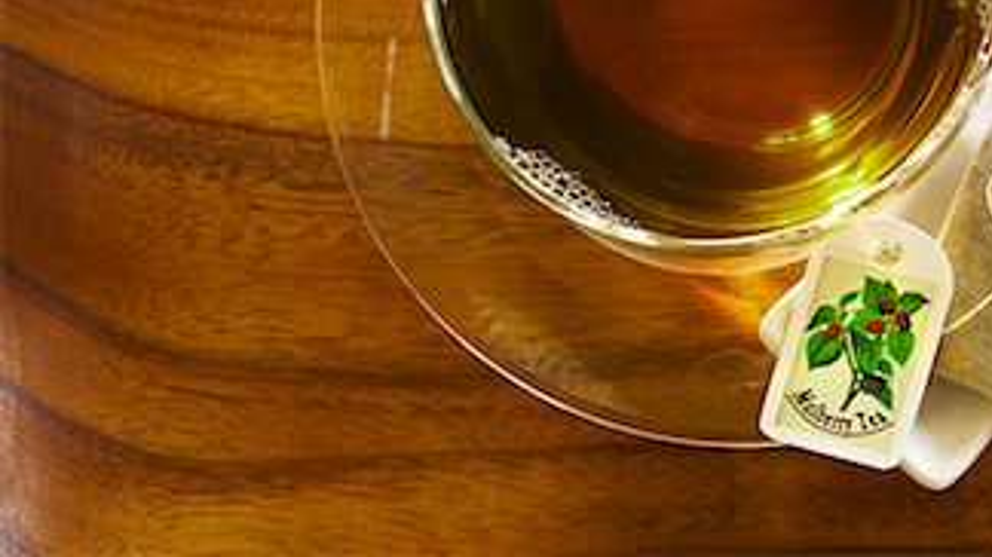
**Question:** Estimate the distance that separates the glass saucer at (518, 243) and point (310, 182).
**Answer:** around 1.6 inches

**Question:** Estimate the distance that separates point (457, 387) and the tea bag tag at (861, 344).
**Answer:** around 3.1 inches

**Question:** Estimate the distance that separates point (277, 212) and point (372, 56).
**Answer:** around 1.4 inches

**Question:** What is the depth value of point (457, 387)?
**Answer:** around 22.8 inches

